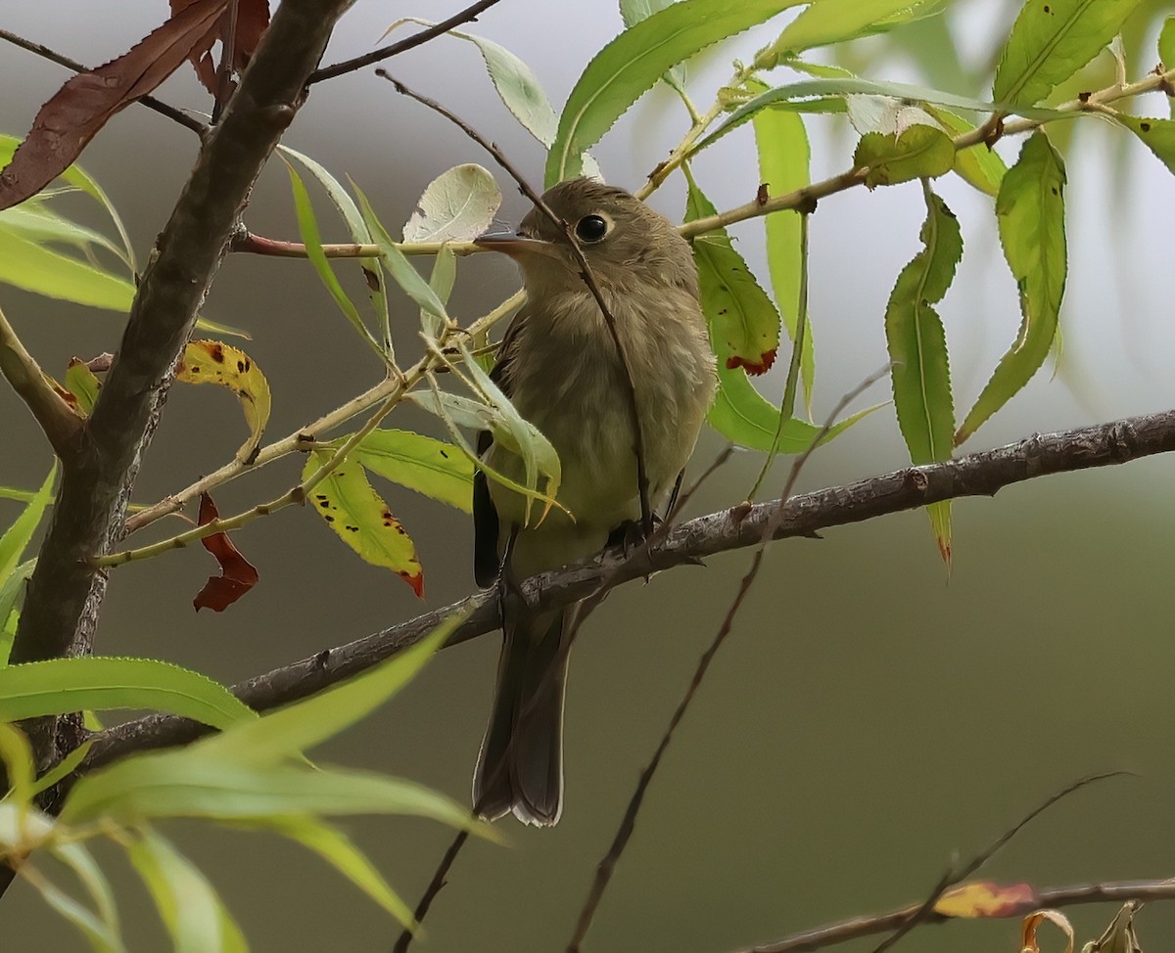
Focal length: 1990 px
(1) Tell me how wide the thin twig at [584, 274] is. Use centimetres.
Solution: 0.2cm.
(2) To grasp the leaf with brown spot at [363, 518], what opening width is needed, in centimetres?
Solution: 1.1cm.
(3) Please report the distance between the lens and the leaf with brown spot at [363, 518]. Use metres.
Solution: 0.384m.
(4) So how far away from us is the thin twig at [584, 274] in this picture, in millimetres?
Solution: 347mm.
